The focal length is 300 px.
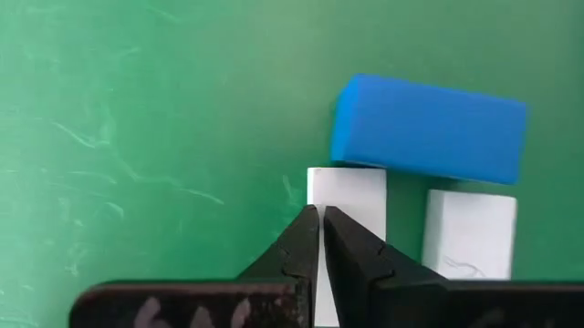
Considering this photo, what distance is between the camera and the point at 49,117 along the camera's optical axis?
0.115 meters

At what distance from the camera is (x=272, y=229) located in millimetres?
121

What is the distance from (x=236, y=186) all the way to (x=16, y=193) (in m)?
0.086

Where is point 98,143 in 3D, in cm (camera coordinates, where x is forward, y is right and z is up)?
(11.6, -7.8, 0.9)

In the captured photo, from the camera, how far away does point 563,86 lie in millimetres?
126

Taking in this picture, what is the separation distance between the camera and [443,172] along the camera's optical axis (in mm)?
92

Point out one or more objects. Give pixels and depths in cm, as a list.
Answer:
- pale mint block (351, 190): 11.1 cm
- blue block (429, 128): 9.1 cm

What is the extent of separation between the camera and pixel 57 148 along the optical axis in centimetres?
11.5

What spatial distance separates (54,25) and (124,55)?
29mm

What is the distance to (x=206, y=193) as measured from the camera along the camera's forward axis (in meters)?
0.119

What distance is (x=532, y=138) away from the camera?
0.126 meters

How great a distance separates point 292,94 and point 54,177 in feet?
0.328

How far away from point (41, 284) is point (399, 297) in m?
0.139

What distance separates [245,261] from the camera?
120 millimetres

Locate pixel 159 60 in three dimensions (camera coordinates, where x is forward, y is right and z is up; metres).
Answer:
(0.116, -0.054, 0.042)
